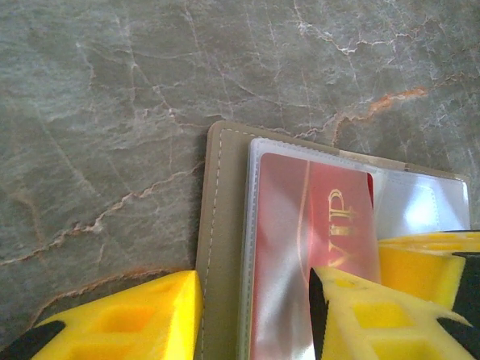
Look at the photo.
Q: How far forward of the tool tip is the card holder at <219, 215>, along the tool axis, in millimeters? Digits only.
A: 14
Q: aligned with the red card at <307, 215> within 10 mm? True or false?
A: false
Q: To center the card holder at <219, 215> on the gripper's axis, what sideways and vertical motion is required, in millimeters? Digits only. Positive means right and down.
A: [-12, -15]
Q: how far away is the red card at <307, 215> from the camera in this shot
In millimeters, please. Digits only.
A: 103
